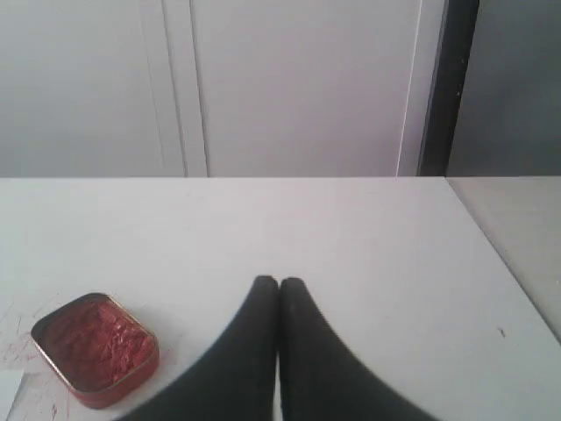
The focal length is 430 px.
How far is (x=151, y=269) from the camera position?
1.806 feet

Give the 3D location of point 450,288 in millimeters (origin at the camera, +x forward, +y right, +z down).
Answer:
(495, 194, 111)

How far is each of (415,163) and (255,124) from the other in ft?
1.055

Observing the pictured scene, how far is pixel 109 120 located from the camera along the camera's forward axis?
0.835 m

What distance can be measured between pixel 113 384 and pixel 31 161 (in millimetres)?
649

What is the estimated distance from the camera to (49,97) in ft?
2.697

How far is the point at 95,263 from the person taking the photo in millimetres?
568

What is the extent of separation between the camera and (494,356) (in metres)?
0.415

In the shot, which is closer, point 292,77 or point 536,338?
point 536,338

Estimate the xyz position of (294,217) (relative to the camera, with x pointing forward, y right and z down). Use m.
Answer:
(0.637, 0.023, 0.039)

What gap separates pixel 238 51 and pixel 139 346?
20.80 inches

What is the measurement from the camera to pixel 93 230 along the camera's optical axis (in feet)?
2.085

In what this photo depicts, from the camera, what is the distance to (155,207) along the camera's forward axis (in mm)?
683

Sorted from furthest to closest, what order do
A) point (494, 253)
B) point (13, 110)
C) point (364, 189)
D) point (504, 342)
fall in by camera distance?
point (13, 110) > point (364, 189) > point (494, 253) > point (504, 342)

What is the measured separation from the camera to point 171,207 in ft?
2.234

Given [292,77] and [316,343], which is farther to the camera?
[292,77]

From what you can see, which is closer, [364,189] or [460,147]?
[364,189]

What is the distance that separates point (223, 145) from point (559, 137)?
2.098 feet

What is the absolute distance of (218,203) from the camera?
682 millimetres

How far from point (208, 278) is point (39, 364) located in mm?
191

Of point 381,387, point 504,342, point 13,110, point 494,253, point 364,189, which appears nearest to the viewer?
point 381,387

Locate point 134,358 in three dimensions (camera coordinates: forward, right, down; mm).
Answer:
(418, -139, 160)

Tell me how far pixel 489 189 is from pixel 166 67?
0.586 m
